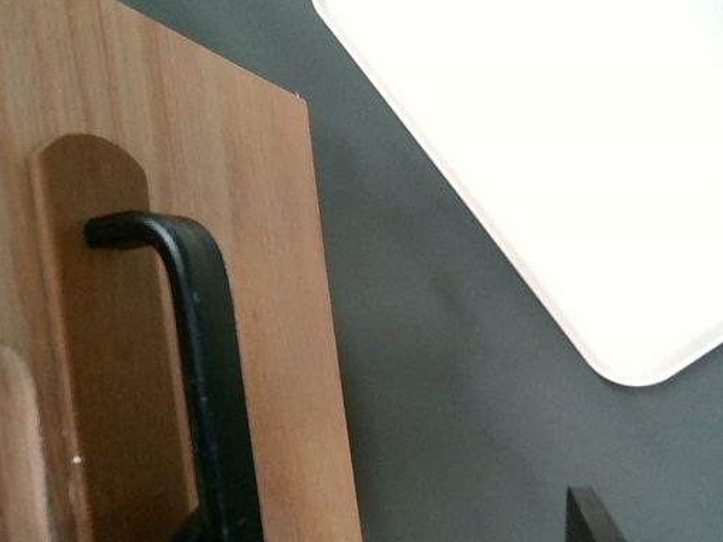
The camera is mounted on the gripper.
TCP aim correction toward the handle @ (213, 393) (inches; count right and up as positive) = [-1.5, 1.6]
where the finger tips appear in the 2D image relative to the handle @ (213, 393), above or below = below
